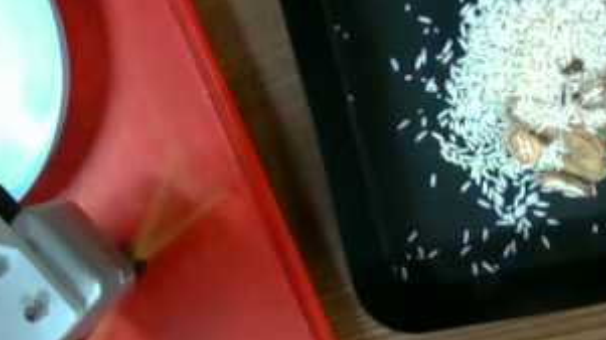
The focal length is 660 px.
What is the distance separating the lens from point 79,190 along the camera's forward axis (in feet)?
1.15

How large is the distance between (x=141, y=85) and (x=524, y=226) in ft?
0.65

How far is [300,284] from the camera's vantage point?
31.4cm

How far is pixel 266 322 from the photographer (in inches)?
13.12

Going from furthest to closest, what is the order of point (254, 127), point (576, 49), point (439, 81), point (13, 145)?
1. point (13, 145)
2. point (254, 127)
3. point (439, 81)
4. point (576, 49)

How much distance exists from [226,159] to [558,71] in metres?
0.16

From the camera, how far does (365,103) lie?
305 millimetres

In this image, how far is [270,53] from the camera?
12.45 inches

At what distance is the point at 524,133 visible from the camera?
286mm

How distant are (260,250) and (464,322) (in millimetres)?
106

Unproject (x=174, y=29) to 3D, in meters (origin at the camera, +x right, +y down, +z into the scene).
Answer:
(-0.062, -0.067, 0.325)

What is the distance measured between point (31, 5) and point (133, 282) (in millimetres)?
148

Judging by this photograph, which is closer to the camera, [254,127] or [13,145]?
[254,127]

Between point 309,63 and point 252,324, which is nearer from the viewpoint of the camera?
point 309,63

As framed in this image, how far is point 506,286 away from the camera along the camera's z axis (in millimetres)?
297

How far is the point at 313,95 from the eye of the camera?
0.962 ft

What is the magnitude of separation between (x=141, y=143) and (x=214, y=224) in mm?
55

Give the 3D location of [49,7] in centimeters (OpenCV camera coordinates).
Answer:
(-11.7, -7.5, 31.5)

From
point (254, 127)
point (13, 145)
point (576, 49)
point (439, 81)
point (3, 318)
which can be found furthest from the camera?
point (13, 145)

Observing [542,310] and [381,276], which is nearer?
[542,310]

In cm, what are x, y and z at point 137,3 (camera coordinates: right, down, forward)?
(-7.9, -8.0, 32.8)

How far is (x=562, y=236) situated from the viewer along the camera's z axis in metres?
0.29

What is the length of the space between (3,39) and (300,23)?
16.1 cm
